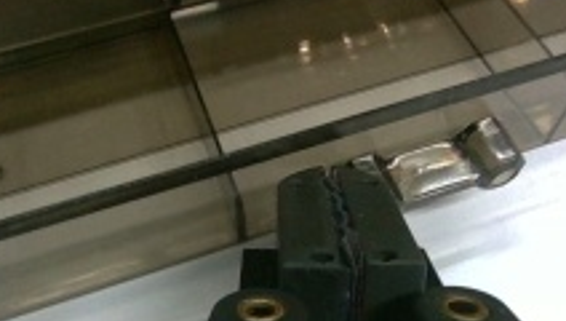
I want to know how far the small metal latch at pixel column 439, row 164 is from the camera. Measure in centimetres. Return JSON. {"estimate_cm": 9.4}
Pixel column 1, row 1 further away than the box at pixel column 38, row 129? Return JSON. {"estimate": false}
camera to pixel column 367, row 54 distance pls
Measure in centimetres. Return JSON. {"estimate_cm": 14.9}
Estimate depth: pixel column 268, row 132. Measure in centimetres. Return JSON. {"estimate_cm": 13.5}
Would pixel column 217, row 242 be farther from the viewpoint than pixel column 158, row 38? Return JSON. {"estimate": false}
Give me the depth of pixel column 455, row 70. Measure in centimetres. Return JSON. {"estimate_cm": 14.6}
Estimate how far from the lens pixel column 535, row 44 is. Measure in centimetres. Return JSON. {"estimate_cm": 15.2}
